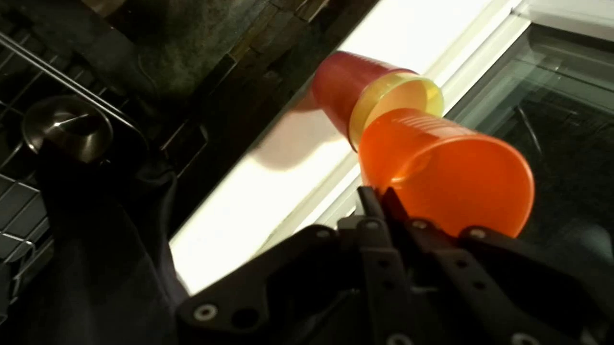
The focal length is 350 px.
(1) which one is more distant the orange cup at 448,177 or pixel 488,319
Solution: The farther one is the orange cup at 448,177.
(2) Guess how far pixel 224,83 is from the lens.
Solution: About 0.508 meters.
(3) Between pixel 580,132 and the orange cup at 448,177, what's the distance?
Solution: Around 0.245 meters.
